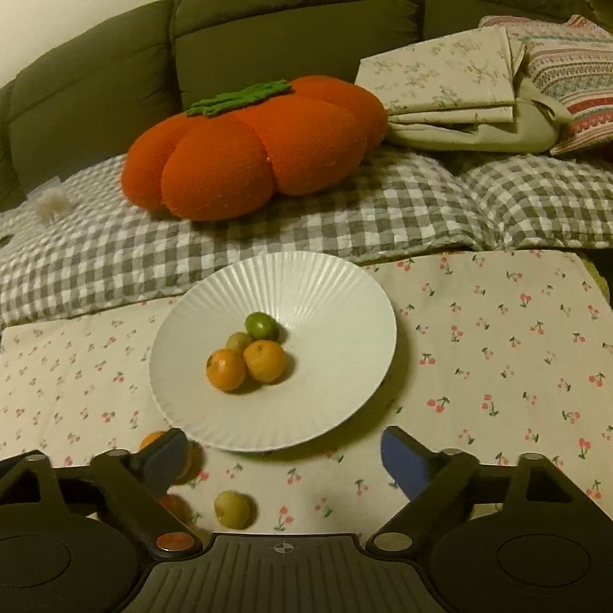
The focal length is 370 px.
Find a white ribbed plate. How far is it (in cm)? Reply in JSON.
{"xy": [335, 313], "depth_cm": 33.6}
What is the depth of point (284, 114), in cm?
35.5
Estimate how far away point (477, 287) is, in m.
0.335
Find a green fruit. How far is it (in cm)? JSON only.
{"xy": [260, 324], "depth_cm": 33.5}
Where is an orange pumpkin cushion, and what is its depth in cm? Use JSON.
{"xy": [297, 142], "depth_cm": 34.7}
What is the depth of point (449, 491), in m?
0.072
